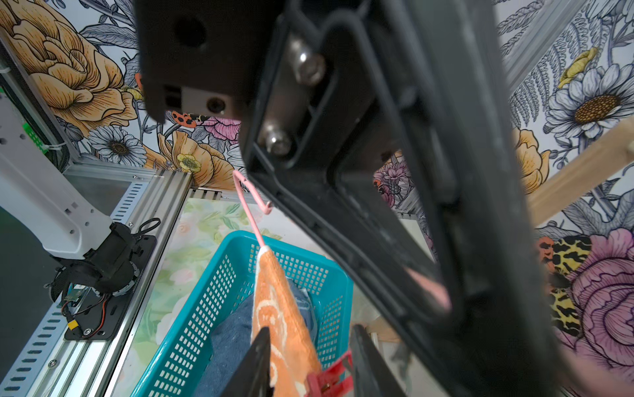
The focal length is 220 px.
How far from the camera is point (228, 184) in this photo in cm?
67.4

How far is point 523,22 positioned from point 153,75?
0.642 m

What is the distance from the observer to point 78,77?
0.455m

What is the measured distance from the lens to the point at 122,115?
0.516m

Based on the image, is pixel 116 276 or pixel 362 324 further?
pixel 362 324

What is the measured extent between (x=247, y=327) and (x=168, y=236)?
280mm

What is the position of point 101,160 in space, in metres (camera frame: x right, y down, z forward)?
(-0.562, -0.118, 0.595)

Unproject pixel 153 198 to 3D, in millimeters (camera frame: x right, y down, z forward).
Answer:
(-404, -22, 566)

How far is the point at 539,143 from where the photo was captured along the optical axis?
42.6 cm

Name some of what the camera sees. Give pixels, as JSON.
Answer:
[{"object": "red peg", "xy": [331, 377]}]

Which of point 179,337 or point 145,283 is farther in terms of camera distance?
point 145,283

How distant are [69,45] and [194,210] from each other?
0.364m

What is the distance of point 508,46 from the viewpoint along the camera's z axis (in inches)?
17.63

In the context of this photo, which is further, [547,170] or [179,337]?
[547,170]

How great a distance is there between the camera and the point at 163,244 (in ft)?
1.640

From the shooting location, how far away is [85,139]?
55.1 cm

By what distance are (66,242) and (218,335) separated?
248 mm

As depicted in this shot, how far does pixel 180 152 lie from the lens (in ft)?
1.935
